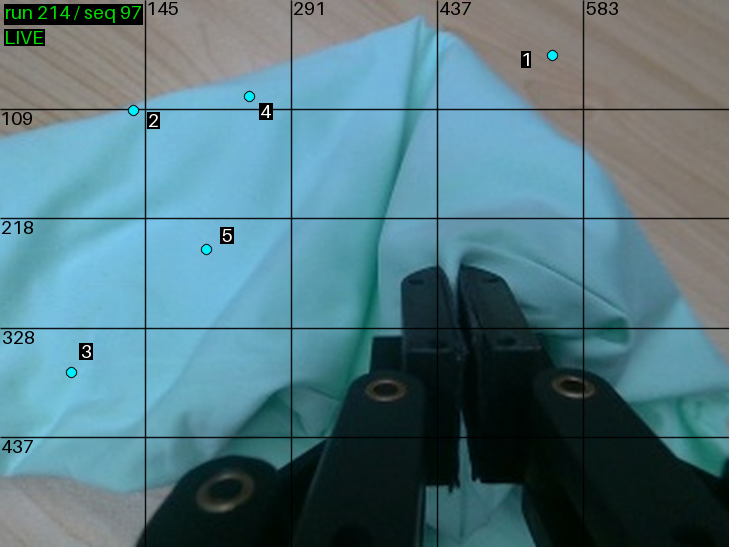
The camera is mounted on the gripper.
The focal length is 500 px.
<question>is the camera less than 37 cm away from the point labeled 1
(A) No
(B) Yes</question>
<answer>(B)</answer>
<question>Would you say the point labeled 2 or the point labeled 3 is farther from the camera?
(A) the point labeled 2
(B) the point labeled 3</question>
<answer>(A)</answer>
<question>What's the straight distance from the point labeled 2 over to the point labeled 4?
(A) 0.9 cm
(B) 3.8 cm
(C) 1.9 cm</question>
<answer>(B)</answer>
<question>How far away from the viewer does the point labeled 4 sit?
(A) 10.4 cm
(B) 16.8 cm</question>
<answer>(B)</answer>
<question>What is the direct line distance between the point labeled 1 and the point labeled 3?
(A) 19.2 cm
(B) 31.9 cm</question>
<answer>(A)</answer>
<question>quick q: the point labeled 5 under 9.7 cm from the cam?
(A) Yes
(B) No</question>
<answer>(B)</answer>
